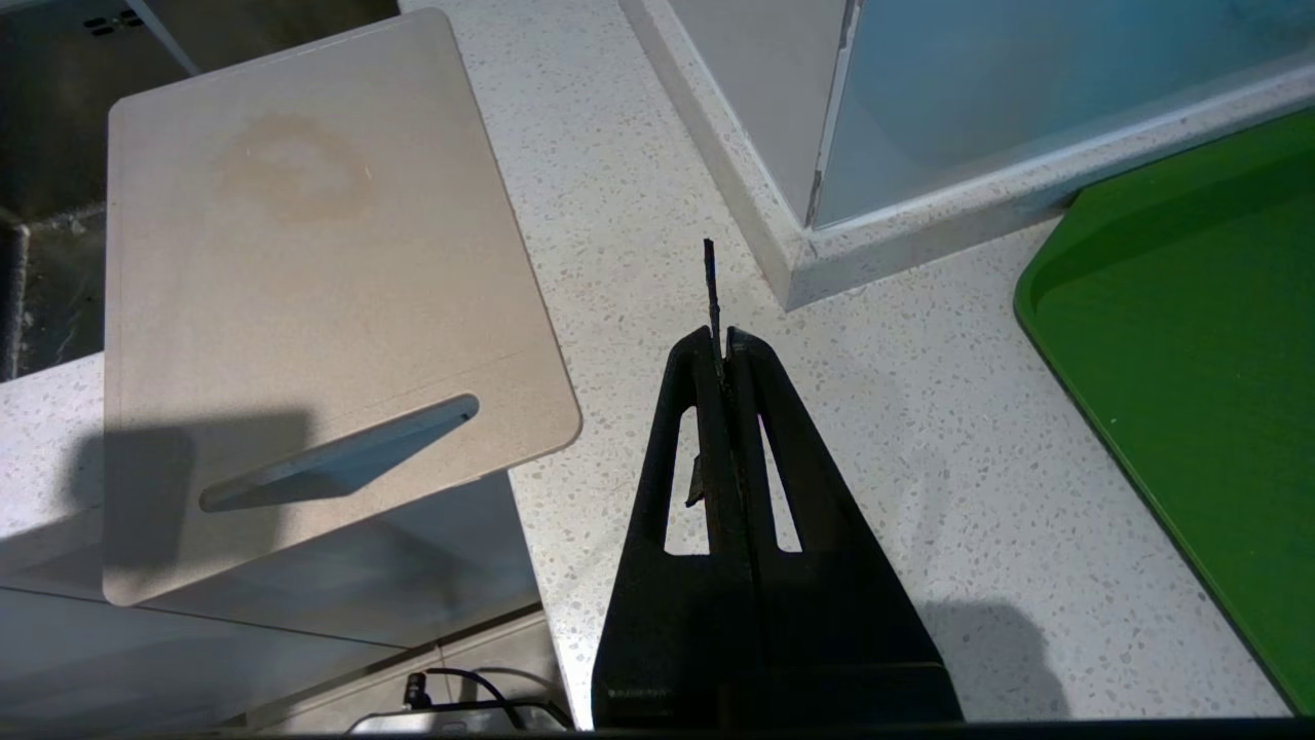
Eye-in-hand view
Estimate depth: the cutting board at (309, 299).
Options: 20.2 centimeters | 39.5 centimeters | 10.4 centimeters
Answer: 39.5 centimeters
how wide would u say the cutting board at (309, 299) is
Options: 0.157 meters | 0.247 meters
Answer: 0.247 meters
